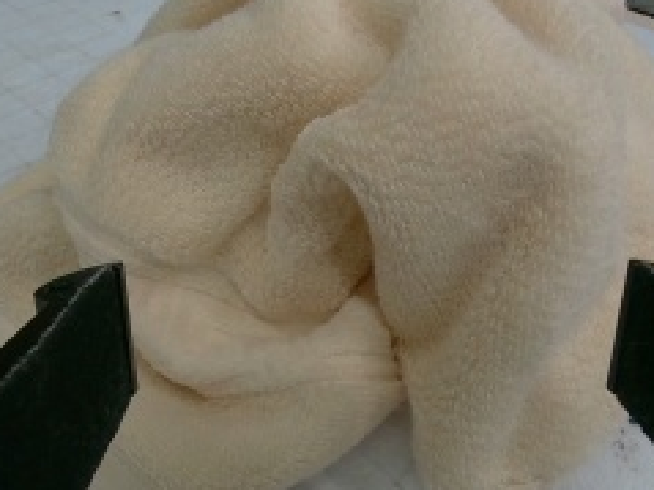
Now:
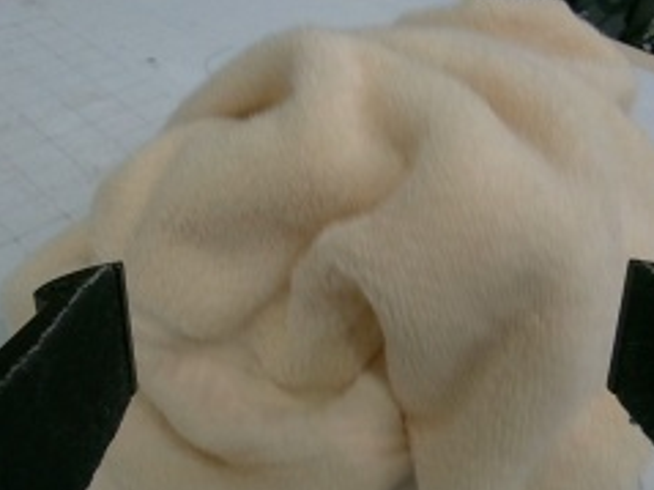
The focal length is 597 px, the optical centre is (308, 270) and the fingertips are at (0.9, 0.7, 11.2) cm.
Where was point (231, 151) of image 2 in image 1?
[201, 49]
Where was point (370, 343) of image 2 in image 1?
[357, 263]
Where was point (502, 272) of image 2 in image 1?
[501, 156]
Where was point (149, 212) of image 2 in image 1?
[113, 124]
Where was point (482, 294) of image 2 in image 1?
[480, 181]
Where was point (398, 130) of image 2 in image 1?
[382, 16]
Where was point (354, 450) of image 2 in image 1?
[343, 372]
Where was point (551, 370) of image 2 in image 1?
[555, 265]
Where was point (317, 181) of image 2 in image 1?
[296, 75]
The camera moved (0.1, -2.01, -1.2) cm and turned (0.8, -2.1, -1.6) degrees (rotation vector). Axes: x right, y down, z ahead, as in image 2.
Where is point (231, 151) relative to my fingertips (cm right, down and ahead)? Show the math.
In image 1: (201, 49)
Lens distortion: small
Corrected for the turn = (201, 49) rotated by (-0.8, 2.1, 1.6) degrees = (230, 57)
Shift in y = 57 - 151 = -94 px
Pixels from centre = 57 - 270 = -213 px
Depth = (focal length * move down - pixels from centre * move ahead) / shift = (597 * (-2.01) - (-213) * (-1.2)) / (-94) = (-1199.97 - 255.6) / (-94) = -1455.57 / (-94) = 15.5 cm
Right of the camera = (x - centre x) * depth / focal length = (231 - 308) * 15.5 / 597 = -2.0 cm
Down from the camera = (y - centre y) * depth / focal length = (151 - 270) * 15.5 / 597 = -3.1 cm
From the fingertips = (right, down, depth) - fingertips = (-2.0, -3.1, 15.5) - (0.9, 0.7, 11.2) = (-2.9, -3.8, 4.3) cm
Would closing now pinch that exact spot? no
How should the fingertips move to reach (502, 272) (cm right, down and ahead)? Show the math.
In image 1: (501, 156)
Lens distortion: small
Corrected for the turn = (501, 156) rotated by (-0.8, 2.1, 1.6) degrees = (528, 169)
Shift in y = 169 - 272 = -103 px
Pixels from centre = 169 - 270 = -101 px
Depth = (focal length * move down - pixels from centre * move ahead) / shift = (597 * (-2.01) - (-101) * (-1.2)) / (-103) = (-1199.97 - 121.2) / (-103) = -1321.17 / (-103) = 12.8 cm
Right of the camera = (x - centre x) * depth / focal length = (502 - 308) * 12.8 / 597 = 4.2 cm
Down from the camera = (y - centre y) * depth / focal length = (272 - 270) * 12.8 / 597 = 0.0 cm
From the fingertips = (right, down, depth) - fingertips = (4.2, 0.0, 12.8) - (0.9, 0.7, 11.2) = (3.3, -0.7, 1.6) cm
Would closing now pinch that exact spot? no
